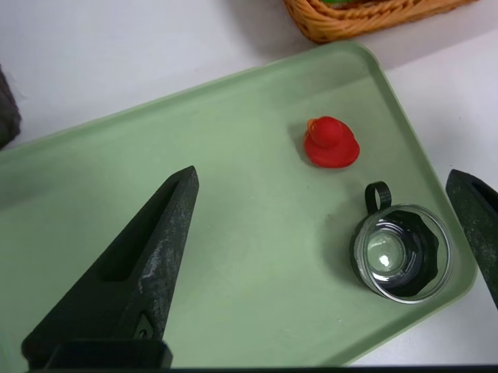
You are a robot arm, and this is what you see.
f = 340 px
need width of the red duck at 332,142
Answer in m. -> Around 0.048 meters, I'd say.
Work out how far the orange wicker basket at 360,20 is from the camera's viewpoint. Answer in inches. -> 10.0 inches or so.
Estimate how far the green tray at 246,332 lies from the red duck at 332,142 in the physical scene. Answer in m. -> I'd say 0.171 meters.
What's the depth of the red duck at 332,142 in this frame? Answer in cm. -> Looks like 27.9 centimeters.
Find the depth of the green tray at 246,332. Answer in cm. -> I'd estimate 27.2 centimeters.
